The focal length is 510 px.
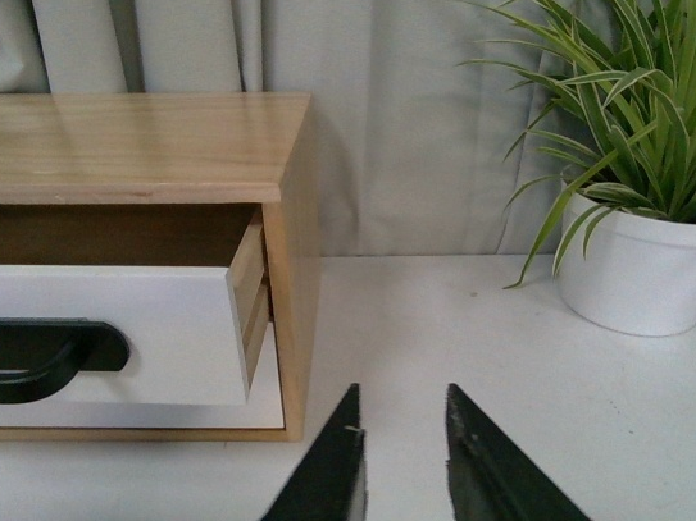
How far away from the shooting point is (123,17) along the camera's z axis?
20.15 inches

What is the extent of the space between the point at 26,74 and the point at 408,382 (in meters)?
0.49

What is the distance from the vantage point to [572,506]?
0.07 metres

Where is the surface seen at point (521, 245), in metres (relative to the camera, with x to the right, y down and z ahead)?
(0.217, -0.019, 0.639)

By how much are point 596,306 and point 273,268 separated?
0.36m

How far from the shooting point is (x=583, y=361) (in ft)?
1.54

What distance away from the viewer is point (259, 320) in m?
0.30

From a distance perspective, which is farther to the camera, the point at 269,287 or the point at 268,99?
the point at 268,99

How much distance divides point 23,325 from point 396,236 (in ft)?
1.50

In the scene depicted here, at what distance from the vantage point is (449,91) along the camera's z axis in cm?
54.8

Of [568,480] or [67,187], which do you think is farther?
[568,480]

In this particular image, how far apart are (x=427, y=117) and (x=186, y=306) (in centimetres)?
40.7

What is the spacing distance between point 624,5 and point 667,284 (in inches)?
9.71

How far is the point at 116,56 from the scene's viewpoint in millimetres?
514

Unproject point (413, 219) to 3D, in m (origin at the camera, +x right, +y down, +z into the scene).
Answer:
(0.079, -0.049, 0.623)

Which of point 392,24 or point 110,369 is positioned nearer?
point 110,369

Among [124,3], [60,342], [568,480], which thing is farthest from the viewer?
[124,3]

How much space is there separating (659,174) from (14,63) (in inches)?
24.80

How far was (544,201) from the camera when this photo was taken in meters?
0.60

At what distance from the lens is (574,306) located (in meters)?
0.53

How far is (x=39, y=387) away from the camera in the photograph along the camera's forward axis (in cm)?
21.8

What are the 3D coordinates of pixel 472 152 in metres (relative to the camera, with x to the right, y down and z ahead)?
(0.140, -0.121, 0.578)

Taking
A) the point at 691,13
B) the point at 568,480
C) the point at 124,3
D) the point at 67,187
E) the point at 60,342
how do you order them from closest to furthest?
the point at 60,342, the point at 67,187, the point at 568,480, the point at 691,13, the point at 124,3
